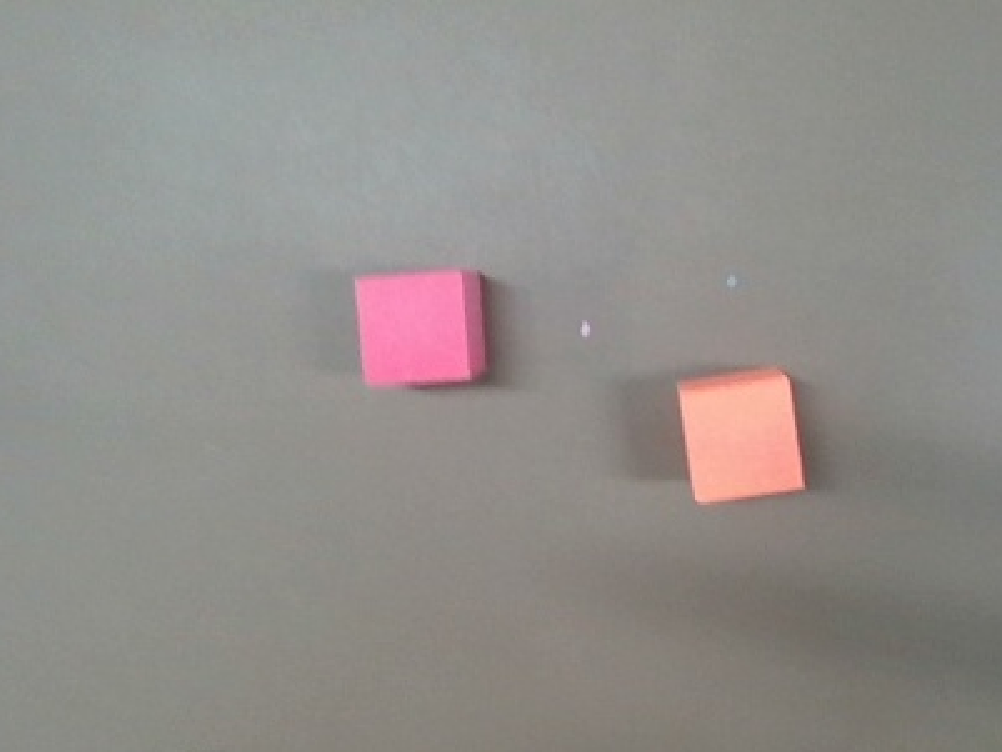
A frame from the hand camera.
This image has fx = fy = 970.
### What's the actual width across the orange cube at x=738, y=415? Roughly is fine.
6 centimetres

### Please report the distance between the lens and the orange cube at x=738, y=415. Roughly is fine.
52 centimetres

